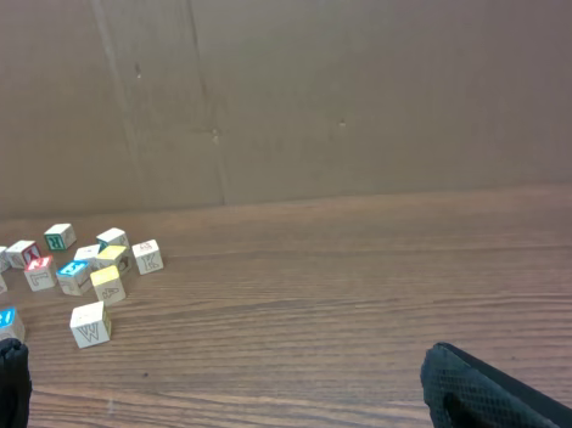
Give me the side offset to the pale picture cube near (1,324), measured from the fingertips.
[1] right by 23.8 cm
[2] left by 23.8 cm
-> 2
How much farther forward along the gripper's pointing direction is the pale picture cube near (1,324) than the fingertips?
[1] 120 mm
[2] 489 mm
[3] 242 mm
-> 3
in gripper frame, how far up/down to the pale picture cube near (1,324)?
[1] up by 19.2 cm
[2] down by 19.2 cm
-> 2
